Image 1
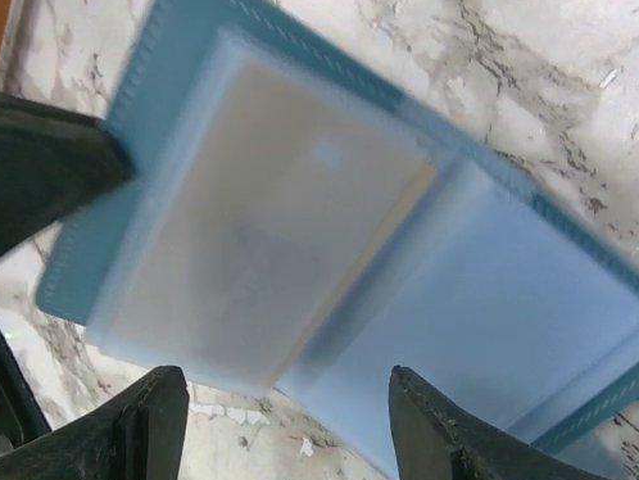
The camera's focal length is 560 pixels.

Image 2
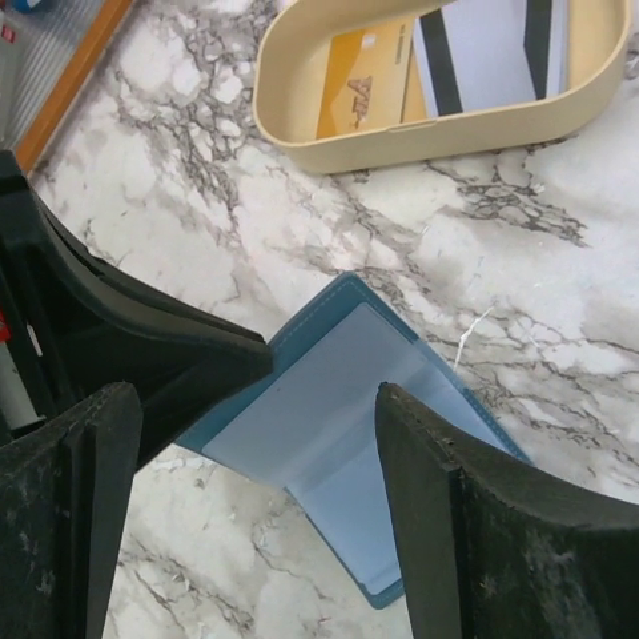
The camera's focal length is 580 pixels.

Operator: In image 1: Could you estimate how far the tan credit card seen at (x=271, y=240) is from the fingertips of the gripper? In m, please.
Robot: 0.037 m
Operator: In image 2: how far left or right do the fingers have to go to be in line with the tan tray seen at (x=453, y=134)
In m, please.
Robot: Right 0.095 m
